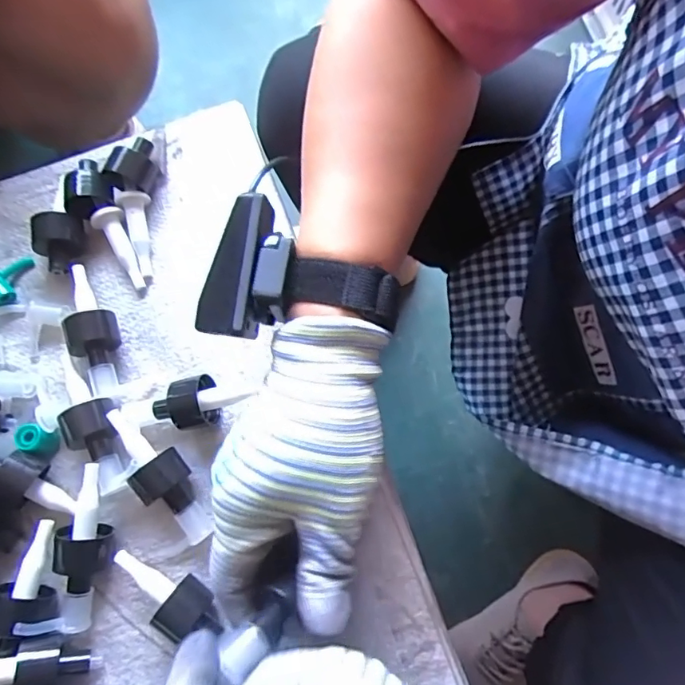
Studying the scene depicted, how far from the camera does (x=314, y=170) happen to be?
10.55 inches

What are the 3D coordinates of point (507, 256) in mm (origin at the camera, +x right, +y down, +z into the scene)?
(123, -64, 387)

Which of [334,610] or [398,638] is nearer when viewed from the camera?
[334,610]

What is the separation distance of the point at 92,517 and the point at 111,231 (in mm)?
179

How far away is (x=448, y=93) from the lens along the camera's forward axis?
0.262 m

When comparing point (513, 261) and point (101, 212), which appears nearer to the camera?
point (101, 212)

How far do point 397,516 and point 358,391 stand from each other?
111 mm

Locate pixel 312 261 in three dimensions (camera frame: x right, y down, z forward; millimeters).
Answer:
(-14, -39, 246)

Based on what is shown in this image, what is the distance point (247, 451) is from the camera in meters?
0.236

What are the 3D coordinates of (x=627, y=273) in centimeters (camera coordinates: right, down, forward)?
(11.6, -2.8, 21.1)

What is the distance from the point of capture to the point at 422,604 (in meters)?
0.293

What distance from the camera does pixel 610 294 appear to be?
232mm

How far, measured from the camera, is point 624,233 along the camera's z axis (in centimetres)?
20.7

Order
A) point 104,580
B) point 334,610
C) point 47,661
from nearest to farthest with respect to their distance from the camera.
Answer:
point 334,610 < point 47,661 < point 104,580

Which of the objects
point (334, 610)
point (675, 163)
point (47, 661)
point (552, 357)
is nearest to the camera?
point (675, 163)

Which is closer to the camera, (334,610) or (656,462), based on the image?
(334,610)

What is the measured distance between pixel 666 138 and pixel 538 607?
1.796 feet

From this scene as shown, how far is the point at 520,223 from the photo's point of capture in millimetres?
386

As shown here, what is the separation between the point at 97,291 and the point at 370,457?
0.223 meters

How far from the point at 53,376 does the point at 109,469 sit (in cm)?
7.8

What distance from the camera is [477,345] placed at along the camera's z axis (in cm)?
40.5

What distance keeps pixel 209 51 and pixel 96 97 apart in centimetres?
53.1

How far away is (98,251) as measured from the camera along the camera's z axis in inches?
13.95
